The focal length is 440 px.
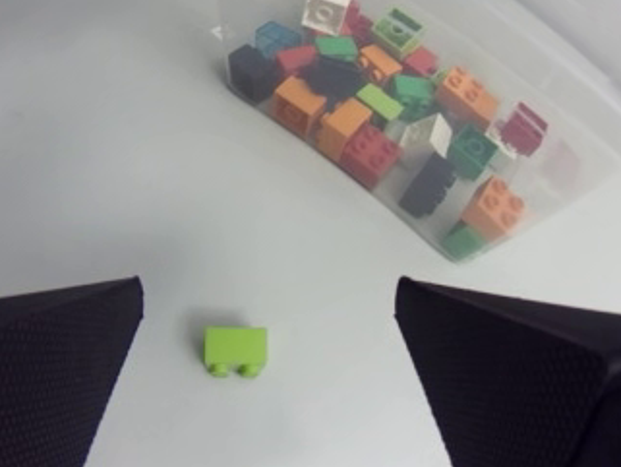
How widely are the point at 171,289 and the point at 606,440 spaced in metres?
0.241

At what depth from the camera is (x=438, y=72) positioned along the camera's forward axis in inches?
7.26

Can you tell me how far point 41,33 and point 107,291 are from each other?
363mm

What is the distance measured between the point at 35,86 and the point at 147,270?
7.51 inches

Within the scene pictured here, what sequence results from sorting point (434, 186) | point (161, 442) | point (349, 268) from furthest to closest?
1. point (349, 268)
2. point (434, 186)
3. point (161, 442)

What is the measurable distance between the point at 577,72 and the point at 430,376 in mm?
117

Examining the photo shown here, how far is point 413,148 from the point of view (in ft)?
0.781

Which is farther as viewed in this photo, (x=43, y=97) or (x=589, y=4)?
(x=43, y=97)

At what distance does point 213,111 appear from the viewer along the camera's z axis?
0.312m

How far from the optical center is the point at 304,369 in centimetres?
24.7

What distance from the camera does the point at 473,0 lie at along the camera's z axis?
0.446 ft

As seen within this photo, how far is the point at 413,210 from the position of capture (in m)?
0.283

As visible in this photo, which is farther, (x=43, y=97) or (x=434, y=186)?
(x=43, y=97)

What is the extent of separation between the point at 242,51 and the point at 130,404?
9.14 inches

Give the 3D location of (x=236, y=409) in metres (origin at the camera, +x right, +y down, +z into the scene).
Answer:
(-0.039, 0.099, 0.230)

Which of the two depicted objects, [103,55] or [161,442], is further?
[103,55]

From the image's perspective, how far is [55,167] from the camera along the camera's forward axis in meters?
0.268

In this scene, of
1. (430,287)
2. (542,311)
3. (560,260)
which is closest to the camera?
(542,311)

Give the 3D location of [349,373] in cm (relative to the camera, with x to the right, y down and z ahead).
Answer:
(2.3, 8.2, 25.1)

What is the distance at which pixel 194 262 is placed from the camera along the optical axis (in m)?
0.262

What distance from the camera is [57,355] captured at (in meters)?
0.066

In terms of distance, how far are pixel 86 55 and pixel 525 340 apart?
14.78 inches

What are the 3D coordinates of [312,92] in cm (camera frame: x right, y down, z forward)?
(0.2, -8.6, 26.0)
